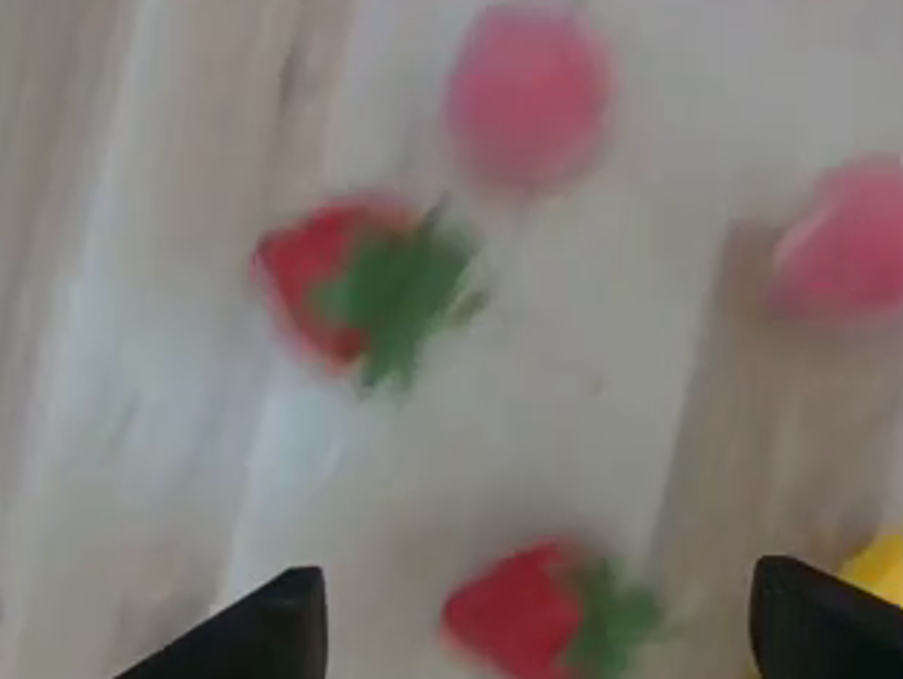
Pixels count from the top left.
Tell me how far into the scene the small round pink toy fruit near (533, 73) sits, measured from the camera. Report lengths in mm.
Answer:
172 millimetres.
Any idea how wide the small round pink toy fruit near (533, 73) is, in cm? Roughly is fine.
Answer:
3 centimetres.
